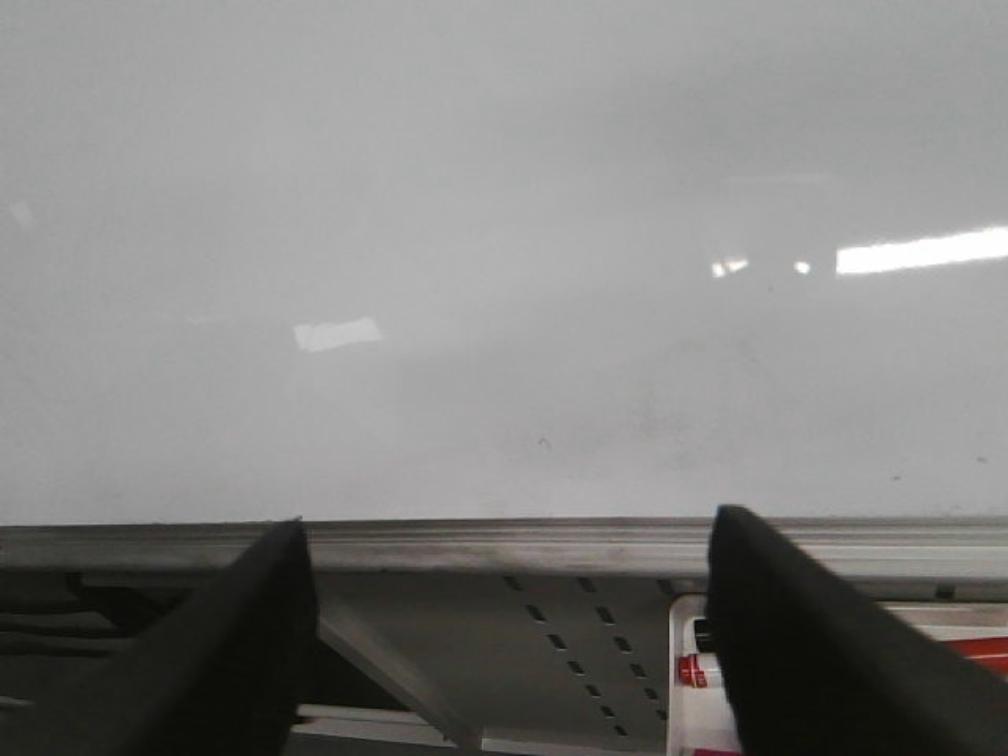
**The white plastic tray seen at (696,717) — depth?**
34.7 centimeters

